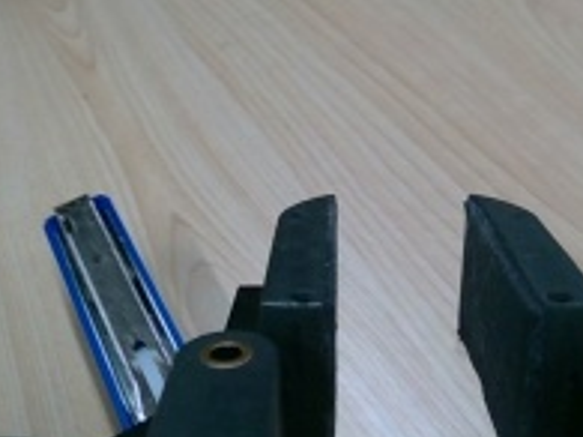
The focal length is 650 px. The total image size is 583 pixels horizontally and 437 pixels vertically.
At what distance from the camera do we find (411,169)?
0.283 m

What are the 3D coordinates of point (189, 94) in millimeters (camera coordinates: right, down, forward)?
(-52, -65, 346)

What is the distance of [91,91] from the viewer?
14.22 inches

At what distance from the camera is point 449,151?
11.28 inches

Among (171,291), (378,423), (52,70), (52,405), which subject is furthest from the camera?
(52,70)

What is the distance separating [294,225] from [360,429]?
0.129m

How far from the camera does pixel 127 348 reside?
0.662 feet

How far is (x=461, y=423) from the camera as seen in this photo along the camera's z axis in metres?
0.202

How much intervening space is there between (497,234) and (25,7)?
42.7 cm

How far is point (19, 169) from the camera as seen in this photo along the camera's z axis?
12.78 inches

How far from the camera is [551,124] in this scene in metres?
0.288

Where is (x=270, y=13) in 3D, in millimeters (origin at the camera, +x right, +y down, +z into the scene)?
(-12, -123, 390)

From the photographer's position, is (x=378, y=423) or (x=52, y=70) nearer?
(x=378, y=423)

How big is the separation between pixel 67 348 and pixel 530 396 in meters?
0.206

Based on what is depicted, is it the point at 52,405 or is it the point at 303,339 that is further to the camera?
the point at 52,405

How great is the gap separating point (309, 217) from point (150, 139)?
0.236 m

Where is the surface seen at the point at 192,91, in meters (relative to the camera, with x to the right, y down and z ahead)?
(-0.051, -0.067, 0.347)

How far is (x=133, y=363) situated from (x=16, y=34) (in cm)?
29.6

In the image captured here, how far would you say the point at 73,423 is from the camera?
0.226 metres

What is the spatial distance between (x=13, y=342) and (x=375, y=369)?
136 mm

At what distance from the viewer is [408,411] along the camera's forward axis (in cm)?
20.8

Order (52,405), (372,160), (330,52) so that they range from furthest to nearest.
(330,52), (372,160), (52,405)

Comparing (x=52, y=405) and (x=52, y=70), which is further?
(x=52, y=70)
